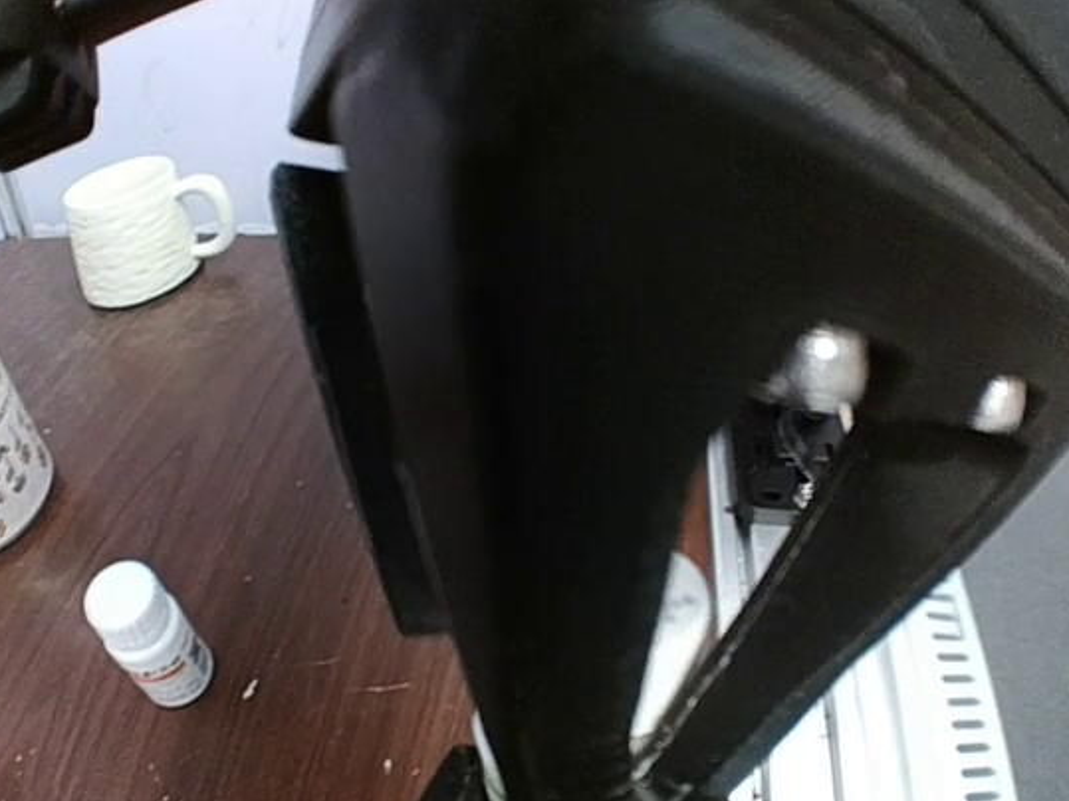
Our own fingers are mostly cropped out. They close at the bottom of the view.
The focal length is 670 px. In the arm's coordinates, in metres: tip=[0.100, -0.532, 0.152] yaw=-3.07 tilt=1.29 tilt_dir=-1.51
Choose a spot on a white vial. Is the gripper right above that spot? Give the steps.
White vial: pixel (143, 629)
Where the gripper would land: below the image
Gap right in the image ≈ -0.142 m
Gap up in the image ≈ 0.062 m
Image right, in the arm's axes = (cos(yaw), sin(yaw)) = (cos(-3.07), sin(-3.07)) = (-0.997, -0.072)
Image up, in the arm's axes = (-sin(yaw), cos(yaw)) = (0.072, -0.997)
Move = gap right × image right + gap up × image up = -0.142 × (-0.997, -0.072) + 0.062 × (0.072, -0.997) = (0.146, -0.052) m
Target = tip + move = (0.100, -0.532) + (0.146, -0.052) = (0.246, -0.584) m
Distance to move = √(0.146² + (-0.052)²) = 0.155 m
Lined up (within 0.02 m)? 0.155 ≥ 0.02, so no
